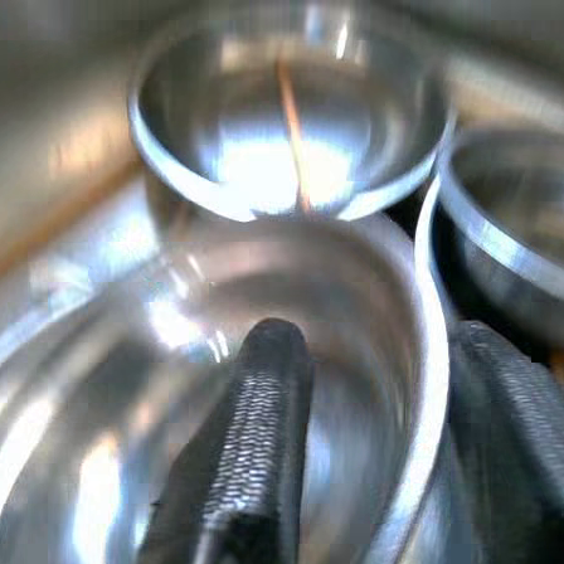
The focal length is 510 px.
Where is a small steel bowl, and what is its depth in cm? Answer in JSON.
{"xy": [210, 131], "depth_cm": 30.2}
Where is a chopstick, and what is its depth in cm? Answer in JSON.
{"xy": [283, 74], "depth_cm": 32.3}
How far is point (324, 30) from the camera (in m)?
0.325
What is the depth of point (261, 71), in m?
0.323
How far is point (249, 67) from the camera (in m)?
0.322
